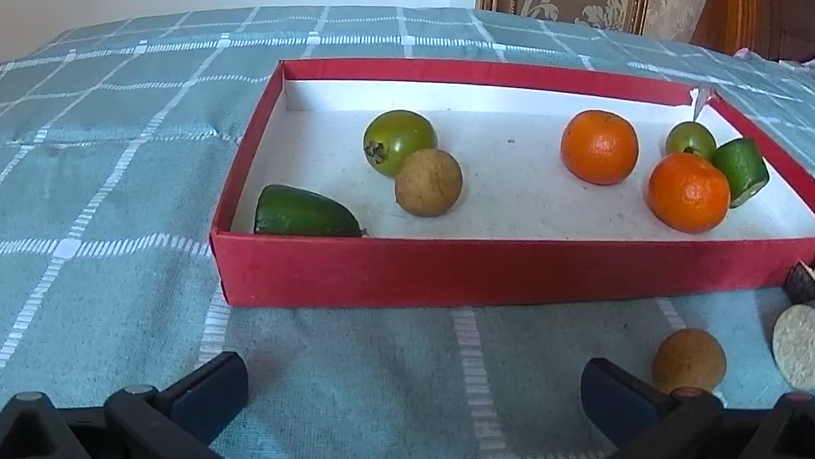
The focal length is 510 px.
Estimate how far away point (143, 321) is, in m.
0.165
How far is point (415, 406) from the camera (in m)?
0.149
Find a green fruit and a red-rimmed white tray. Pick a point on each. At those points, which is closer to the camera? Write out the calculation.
Green fruit: pixel (396, 133), depth ≈ 22.9 cm
Red-rimmed white tray: pixel (475, 247), depth ≈ 16.2 cm
Compare the depths: 16.2 < 22.9
Answer: red-rimmed white tray
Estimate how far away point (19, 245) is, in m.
0.191
